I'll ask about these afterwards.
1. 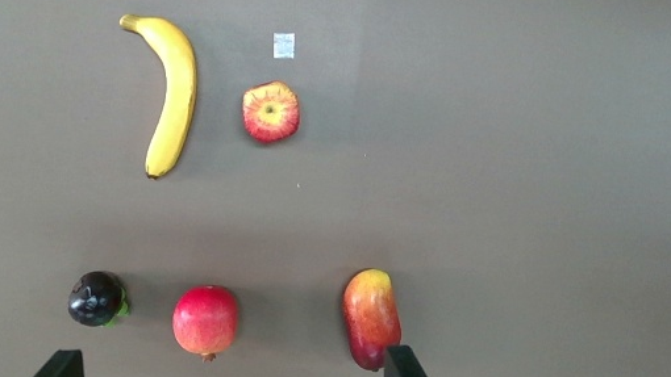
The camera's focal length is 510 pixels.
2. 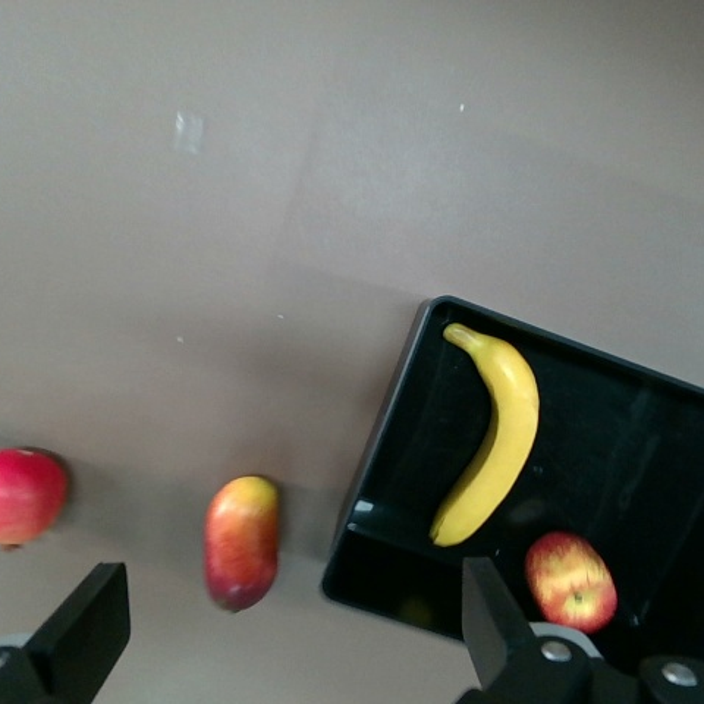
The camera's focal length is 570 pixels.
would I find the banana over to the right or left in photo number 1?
Left
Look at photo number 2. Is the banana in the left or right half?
Right
